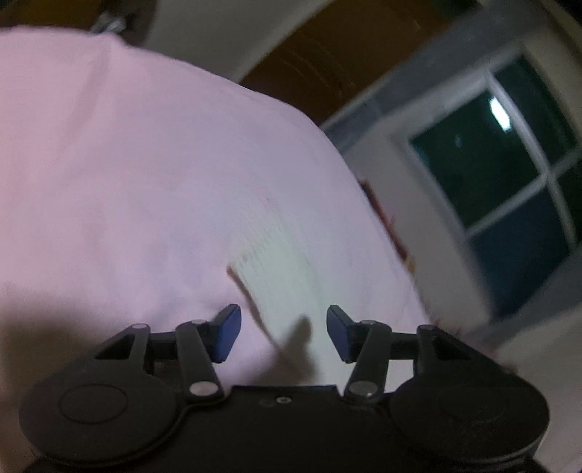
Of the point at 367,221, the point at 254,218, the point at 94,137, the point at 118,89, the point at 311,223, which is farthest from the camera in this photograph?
the point at 367,221

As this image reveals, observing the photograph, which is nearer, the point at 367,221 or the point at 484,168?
the point at 367,221

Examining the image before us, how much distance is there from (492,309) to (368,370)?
7.315 feet

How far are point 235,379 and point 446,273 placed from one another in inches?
78.29

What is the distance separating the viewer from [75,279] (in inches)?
3.18

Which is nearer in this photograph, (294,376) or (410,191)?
(294,376)

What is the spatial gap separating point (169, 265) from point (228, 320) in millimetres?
39

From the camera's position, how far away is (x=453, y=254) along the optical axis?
166.9 centimetres

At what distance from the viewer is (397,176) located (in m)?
1.72

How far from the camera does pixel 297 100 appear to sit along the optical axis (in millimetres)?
1841

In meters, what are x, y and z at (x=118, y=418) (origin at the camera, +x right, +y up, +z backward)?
(-0.037, -0.038, -0.042)

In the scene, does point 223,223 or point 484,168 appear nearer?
point 223,223

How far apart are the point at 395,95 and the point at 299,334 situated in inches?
69.96

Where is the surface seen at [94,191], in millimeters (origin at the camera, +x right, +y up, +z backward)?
(-87, 25, -99)

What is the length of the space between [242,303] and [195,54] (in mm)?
2187

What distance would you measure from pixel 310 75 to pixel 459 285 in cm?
192.1

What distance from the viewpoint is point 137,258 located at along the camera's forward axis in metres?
0.11

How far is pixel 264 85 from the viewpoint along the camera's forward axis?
6.340 feet

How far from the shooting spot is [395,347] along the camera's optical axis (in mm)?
95

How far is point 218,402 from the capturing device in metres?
0.06

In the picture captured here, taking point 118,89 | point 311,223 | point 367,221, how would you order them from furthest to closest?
point 367,221, point 311,223, point 118,89

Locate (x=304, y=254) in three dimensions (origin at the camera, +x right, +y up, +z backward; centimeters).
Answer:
(1.6, -0.5, -22.4)

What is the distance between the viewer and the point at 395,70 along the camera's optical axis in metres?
1.44
